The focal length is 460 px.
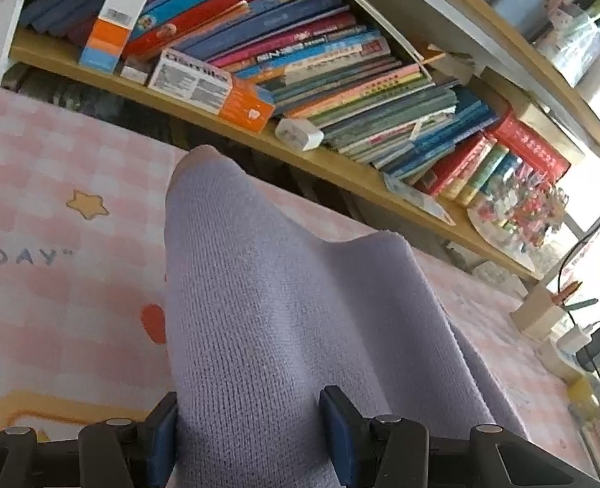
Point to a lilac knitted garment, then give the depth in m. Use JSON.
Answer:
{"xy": [268, 320], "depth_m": 0.142}

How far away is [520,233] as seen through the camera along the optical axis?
75.3cm

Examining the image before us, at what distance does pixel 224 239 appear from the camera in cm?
16.2

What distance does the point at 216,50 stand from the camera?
51.8 cm

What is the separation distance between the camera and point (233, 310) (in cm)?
14.2

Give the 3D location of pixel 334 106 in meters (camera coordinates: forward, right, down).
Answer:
(0.598, 0.048, -0.182)

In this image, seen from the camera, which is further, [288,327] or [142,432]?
[288,327]

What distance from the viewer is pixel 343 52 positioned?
1.808ft

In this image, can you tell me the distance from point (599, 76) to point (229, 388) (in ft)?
2.18

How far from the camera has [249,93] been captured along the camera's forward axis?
50.8 centimetres

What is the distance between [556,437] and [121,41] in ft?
2.25

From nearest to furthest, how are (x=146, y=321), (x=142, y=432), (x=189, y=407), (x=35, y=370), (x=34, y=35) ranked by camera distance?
(x=142, y=432), (x=189, y=407), (x=35, y=370), (x=146, y=321), (x=34, y=35)

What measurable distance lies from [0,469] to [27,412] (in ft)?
0.51

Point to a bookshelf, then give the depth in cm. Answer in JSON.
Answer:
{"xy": [286, 65], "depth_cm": 54.6}

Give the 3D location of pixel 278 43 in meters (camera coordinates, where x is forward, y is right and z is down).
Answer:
(0.522, -0.021, -0.241)

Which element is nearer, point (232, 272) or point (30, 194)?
point (232, 272)

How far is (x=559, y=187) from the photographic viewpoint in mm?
730

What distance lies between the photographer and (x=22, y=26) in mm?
436

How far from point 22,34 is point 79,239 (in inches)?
12.16
